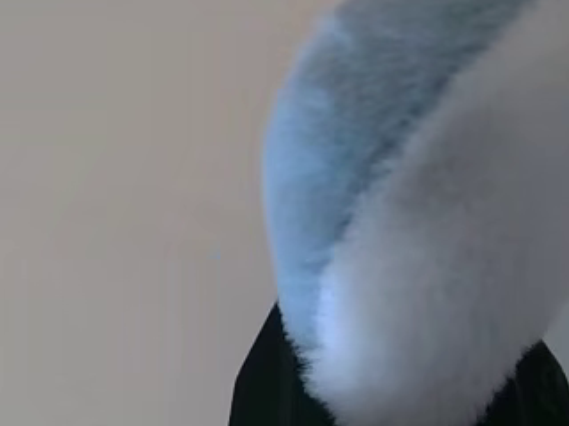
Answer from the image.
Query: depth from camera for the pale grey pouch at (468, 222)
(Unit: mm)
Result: ~84 millimetres
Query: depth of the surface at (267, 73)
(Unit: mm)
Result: ~174 millimetres
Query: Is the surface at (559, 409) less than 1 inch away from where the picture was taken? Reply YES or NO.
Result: NO
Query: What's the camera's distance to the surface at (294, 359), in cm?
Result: ~9.2 centimetres
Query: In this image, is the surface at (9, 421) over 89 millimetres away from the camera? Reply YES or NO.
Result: YES
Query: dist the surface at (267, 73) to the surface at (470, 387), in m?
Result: ~0.108 metres
